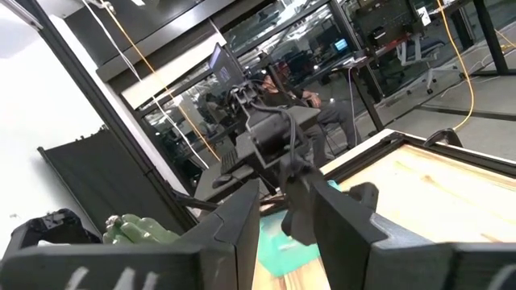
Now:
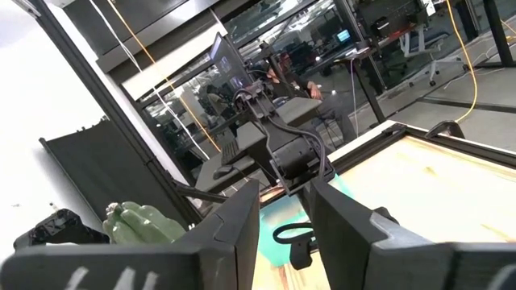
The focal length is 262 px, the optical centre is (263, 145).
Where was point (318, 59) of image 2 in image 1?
[316, 67]
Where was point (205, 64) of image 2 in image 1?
[205, 72]
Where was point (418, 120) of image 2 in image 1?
[416, 128]
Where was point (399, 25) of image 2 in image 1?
[395, 34]
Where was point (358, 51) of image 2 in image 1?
[355, 60]
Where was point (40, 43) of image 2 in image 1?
[41, 53]
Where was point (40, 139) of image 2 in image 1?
[39, 148]
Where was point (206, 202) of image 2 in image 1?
[205, 211]
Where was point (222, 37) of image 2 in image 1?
[221, 47]
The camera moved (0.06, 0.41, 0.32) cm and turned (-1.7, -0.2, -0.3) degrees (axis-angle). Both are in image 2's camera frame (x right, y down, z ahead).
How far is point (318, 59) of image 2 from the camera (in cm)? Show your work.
Same point in image 1: (316, 67)
Lens distortion: small
Corrected for the turn = (316, 67) rotated by (1.7, 0.2, 0.3) degrees = (318, 59)
Parallax in x = 318 - 318 = 0 px, too small to triangulate
Depth ≈ 361.8 cm
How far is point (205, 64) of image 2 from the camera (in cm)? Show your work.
Same point in image 1: (205, 72)
Lens distortion: small
Corrected for the turn = (205, 72) rotated by (1.7, 0.2, 0.3) degrees = (206, 63)
Parallax in x = 206 - 205 = 1 px, too small to triangulate
Depth ≈ 356.0 cm
